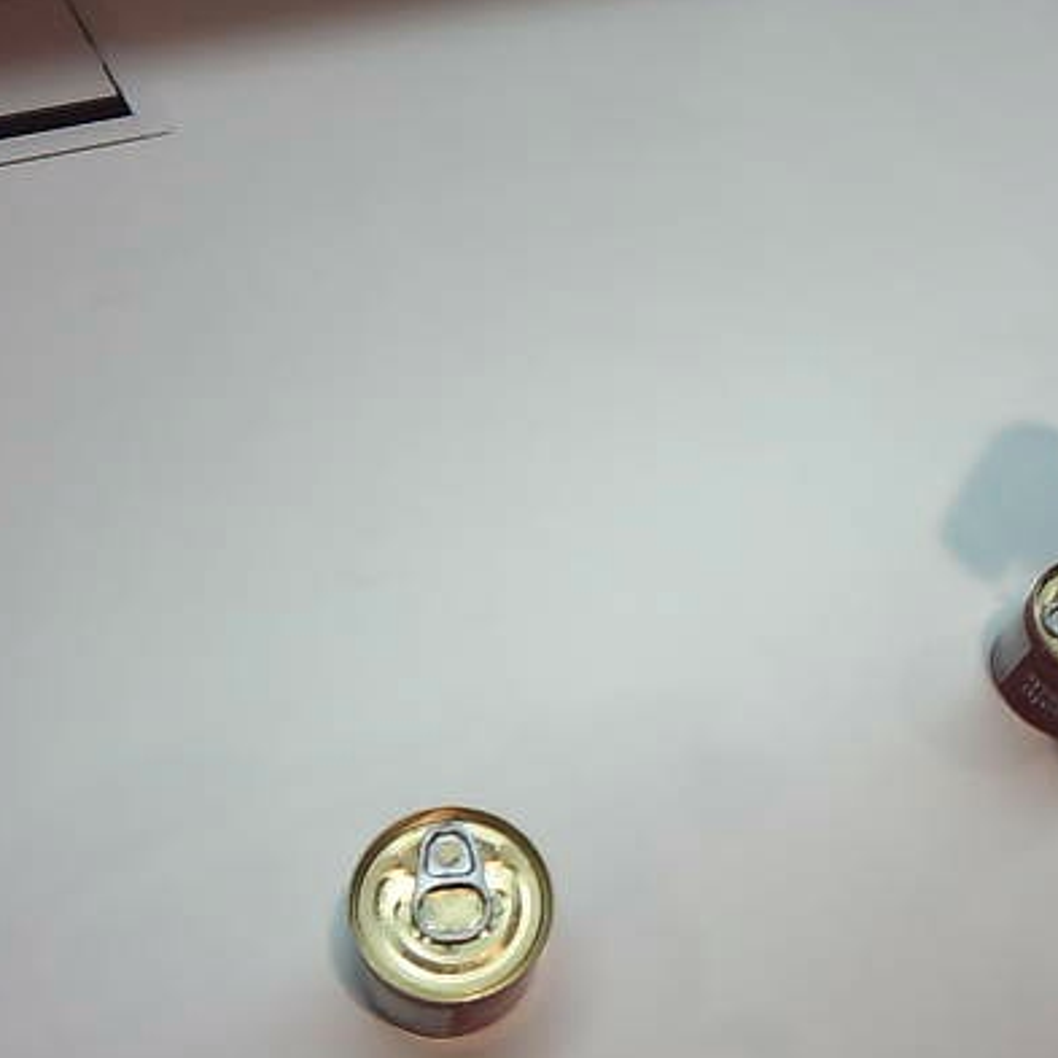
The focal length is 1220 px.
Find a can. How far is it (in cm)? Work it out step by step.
Position in the image: (448, 903)
Edges: (351, 922), (550, 922)
Size in the image = 550 − 351 = 199 px
Actual size ≈ 4.7 cm
Depth = focal length × actual size / size in the image = 1220 × 4.7 / 199 = 28.8 cm
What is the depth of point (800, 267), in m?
0.541
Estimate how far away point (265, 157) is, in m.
0.519
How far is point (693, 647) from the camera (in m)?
0.425
